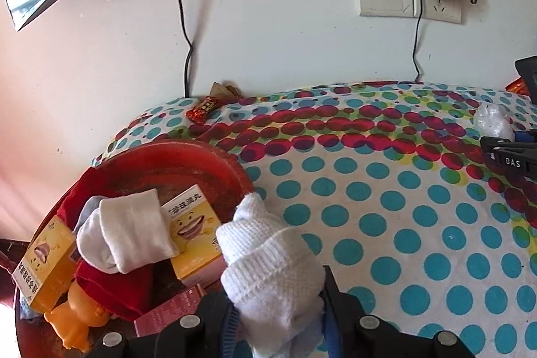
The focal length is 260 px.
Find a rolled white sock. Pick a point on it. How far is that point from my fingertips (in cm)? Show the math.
Where the fingertips would meet: at (278, 269), depth ≈ 13.1 cm
Rolled white sock: at (272, 273), depth ≈ 8.9 cm
Ahead = object depth - fingertip depth = 8.9 - 13.1 = -4.2 cm
Right of the fingertips ≈ -0.2 cm
Down from the fingertips ≈ -1.0 cm
Total distance = √(ahead² + right² + down²) = √((-4.2)² + (-0.2)² + (-1.0)²) = 4.3 cm
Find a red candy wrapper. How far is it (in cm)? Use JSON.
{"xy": [203, 109], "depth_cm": 37.2}
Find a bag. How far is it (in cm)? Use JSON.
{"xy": [491, 119], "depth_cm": 22.5}
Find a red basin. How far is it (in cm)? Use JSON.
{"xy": [193, 161], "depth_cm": 29.5}
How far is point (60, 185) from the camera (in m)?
0.63
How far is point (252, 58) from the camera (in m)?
0.36
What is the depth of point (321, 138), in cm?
30.3
